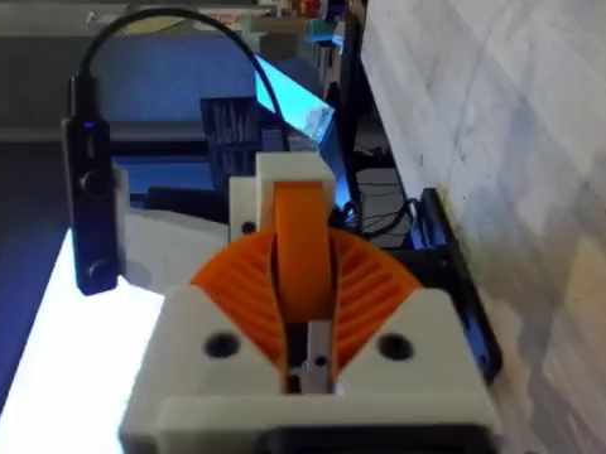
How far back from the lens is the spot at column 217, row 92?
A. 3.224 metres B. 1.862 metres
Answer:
A
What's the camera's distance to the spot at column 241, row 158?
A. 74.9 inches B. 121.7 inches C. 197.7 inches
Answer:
A
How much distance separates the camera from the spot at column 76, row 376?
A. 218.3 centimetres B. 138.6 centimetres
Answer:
A
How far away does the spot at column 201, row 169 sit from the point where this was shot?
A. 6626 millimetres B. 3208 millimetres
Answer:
B
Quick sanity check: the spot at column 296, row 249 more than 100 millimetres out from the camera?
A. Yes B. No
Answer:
A
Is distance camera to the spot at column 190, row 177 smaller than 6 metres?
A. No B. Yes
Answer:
B
